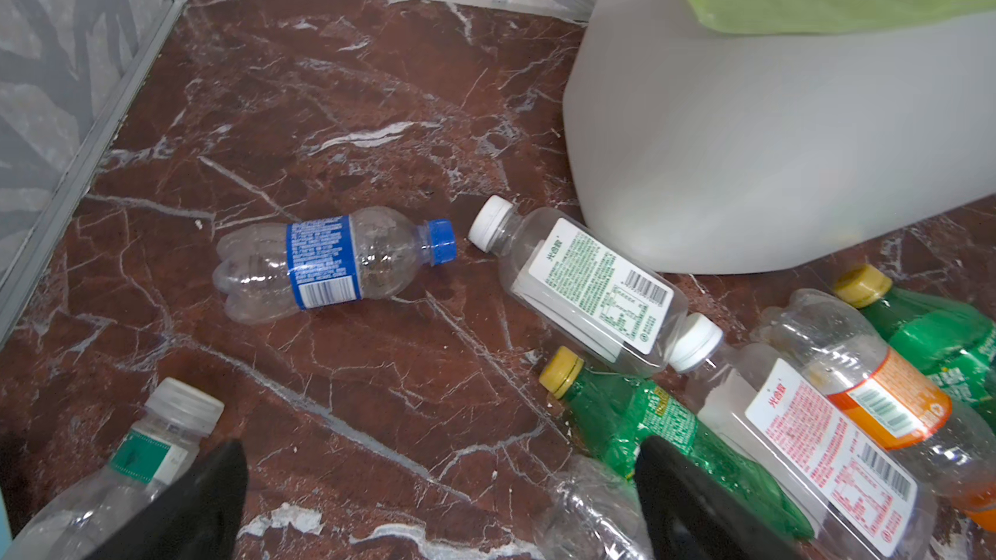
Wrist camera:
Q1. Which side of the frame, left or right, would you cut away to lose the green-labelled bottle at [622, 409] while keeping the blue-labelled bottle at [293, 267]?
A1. right

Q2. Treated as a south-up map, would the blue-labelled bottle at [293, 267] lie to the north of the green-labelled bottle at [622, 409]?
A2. no

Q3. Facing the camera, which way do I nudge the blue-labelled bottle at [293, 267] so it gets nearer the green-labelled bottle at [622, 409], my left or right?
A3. left

